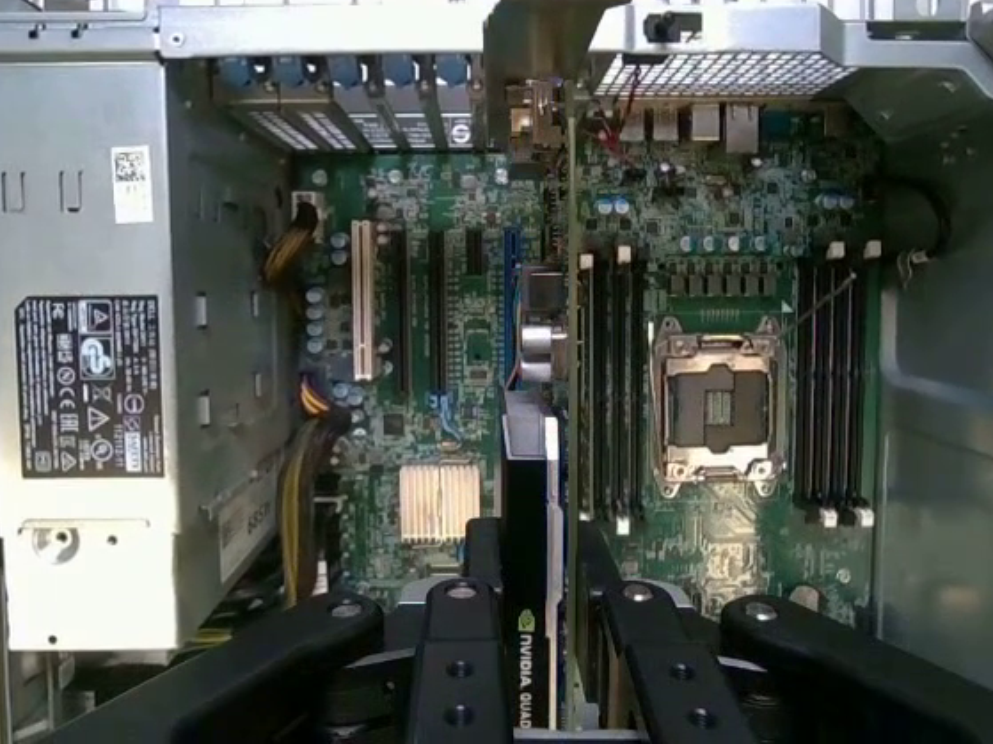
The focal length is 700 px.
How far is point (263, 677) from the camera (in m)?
0.092
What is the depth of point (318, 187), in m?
0.383
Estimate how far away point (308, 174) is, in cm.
38.2
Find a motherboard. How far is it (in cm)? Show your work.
Pixel: (702, 304)
Opposite edges: (299, 364), (874, 364)
Apparent size = 874 - 299 = 575 px
True size ≈ 32.2 cm
Depth = focal length * true size / apparent size = 700 * 32.2 / 575 = 39.2 cm
